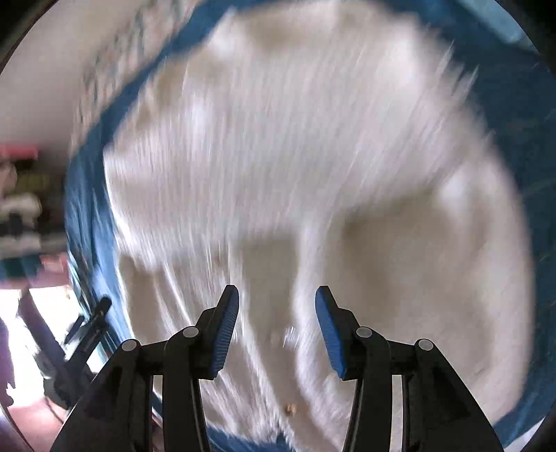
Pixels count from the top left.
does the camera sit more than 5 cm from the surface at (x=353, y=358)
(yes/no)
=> yes
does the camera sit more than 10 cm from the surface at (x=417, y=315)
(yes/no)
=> yes
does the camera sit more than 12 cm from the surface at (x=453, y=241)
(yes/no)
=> yes
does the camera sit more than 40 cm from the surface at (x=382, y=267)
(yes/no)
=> no
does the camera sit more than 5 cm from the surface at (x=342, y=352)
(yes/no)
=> yes
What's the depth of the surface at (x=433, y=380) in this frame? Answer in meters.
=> The camera is 0.046 m from the surface at (x=433, y=380).
